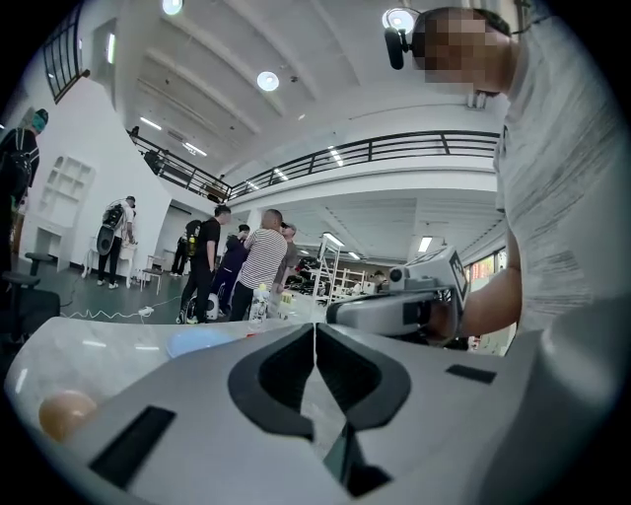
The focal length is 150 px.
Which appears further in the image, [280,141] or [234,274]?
[280,141]

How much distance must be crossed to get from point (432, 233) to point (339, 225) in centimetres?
234.2

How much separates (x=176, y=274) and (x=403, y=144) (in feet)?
22.430

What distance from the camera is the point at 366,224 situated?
3.630 metres

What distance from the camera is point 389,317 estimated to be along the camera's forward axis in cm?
11.5

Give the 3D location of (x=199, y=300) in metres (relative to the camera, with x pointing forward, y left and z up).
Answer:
(1.646, 1.532, -0.677)

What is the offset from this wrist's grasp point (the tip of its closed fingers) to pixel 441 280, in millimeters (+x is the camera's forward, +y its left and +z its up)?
(29, -139, 18)

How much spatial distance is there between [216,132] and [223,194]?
3.047m

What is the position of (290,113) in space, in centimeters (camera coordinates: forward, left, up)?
(407.5, 82.7, 475.5)

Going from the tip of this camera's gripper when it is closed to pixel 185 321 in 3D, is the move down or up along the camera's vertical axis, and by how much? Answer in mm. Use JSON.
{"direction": "down", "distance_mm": 890}

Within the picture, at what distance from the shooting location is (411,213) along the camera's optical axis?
2.656 meters

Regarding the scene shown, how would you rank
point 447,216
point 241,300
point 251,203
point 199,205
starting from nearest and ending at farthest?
point 241,300 → point 447,216 → point 251,203 → point 199,205

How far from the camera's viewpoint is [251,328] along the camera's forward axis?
657mm

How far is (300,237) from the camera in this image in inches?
220.83

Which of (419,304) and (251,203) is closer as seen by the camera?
(419,304)

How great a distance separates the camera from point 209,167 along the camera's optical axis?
6505 mm

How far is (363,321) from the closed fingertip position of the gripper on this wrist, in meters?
0.033

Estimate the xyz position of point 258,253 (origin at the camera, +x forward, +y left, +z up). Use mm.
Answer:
(1583, 611, -45)

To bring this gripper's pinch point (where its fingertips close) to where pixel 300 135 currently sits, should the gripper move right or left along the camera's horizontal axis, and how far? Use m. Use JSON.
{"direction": "left", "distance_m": 0.419}

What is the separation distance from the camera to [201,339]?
42.6 cm

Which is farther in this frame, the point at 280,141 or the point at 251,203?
the point at 280,141

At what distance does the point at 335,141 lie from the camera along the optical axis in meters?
4.560

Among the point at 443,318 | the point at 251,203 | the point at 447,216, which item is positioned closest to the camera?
the point at 443,318

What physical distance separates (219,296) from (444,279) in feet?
10.479

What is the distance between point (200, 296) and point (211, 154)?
7881 mm

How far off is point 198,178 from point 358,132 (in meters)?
5.536

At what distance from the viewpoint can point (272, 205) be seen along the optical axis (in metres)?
3.038
